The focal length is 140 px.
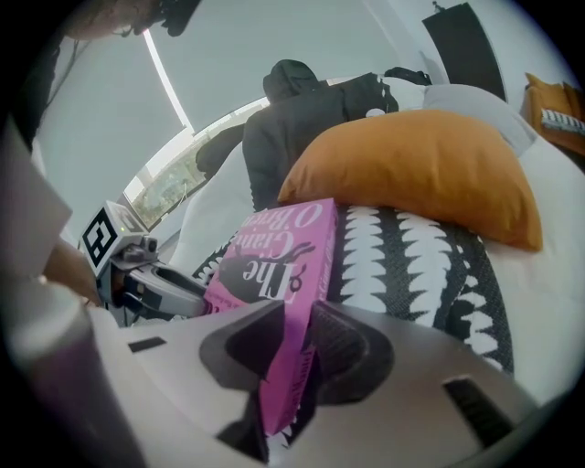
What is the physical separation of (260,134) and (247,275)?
0.38 meters

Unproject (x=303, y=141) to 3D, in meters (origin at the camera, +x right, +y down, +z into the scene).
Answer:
(0.019, -0.243, 0.329)

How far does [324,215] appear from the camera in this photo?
0.15 m

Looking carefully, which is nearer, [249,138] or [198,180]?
[249,138]

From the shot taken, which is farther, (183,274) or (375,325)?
(183,274)

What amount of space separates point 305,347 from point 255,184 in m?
0.36

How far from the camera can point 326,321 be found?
85mm

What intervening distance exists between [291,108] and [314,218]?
0.38 m

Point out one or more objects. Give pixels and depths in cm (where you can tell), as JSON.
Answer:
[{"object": "pink book", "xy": [275, 260], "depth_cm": 14.3}, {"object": "orange cushion", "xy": [411, 175]}]

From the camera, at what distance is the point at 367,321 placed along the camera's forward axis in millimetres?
67

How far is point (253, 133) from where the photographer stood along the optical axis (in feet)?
1.13

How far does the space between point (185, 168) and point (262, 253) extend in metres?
1.38

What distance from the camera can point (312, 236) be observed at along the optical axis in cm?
14.1

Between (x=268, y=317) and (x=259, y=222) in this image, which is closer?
(x=268, y=317)

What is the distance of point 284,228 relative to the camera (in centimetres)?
15.9

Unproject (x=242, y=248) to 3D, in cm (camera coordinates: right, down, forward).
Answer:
(-7.0, 2.1, 17.3)

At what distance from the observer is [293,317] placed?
4.26 inches

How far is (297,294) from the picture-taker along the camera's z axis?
0.384ft
